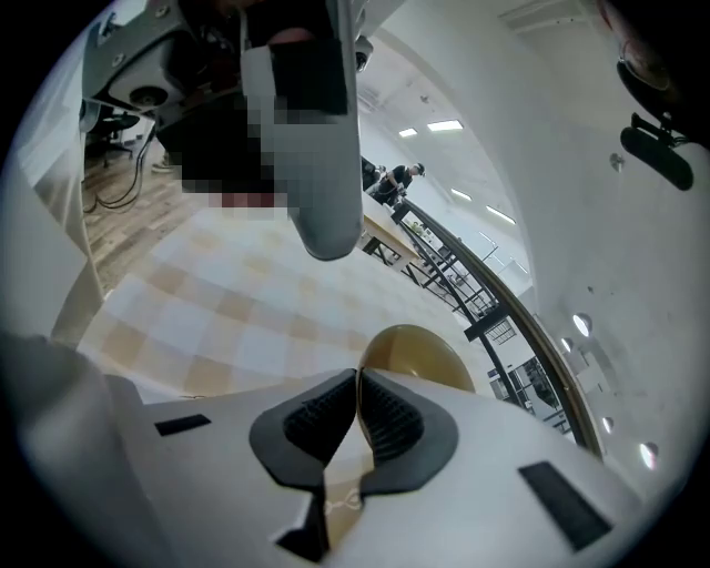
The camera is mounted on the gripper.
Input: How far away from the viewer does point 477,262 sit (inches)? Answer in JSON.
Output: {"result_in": 31.9}
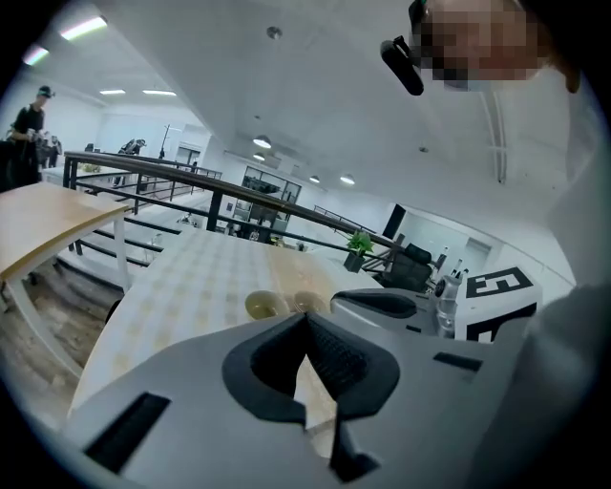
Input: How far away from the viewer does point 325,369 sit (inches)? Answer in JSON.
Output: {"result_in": 3.0}
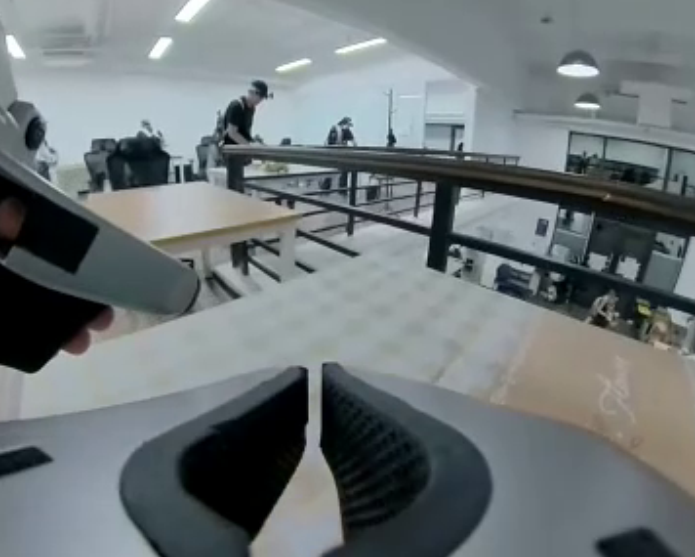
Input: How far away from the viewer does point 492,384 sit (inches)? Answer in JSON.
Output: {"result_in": 15.2}
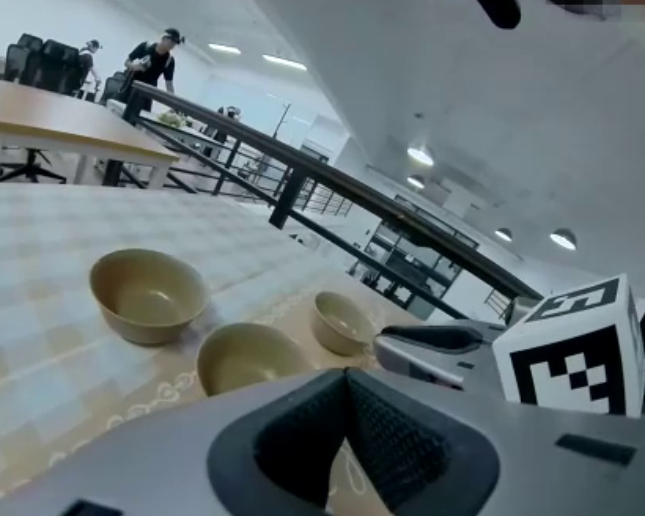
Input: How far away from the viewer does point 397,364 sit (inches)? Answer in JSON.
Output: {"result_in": 7.0}
